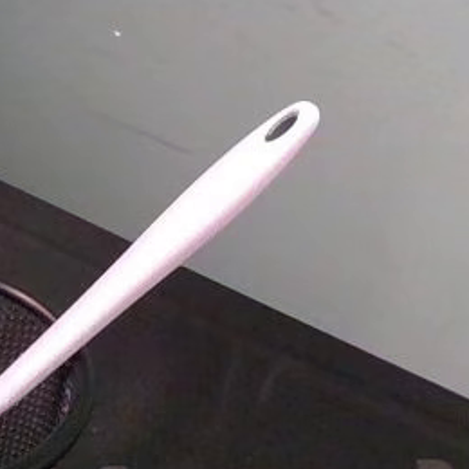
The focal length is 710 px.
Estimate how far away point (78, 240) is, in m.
0.428
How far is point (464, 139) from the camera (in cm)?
67.1
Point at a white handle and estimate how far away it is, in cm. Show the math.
Location: (246, 170)
Edges: (124, 253), (154, 286)
Size in the image = √((154 - 124)² + (286 - 253)²) = 45 px
Physical size ≈ 1.2 cm
Distance = focal length × physical size / size in the image = 710 × 1.2 / 45 = 18.9 cm
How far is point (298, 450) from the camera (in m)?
0.343
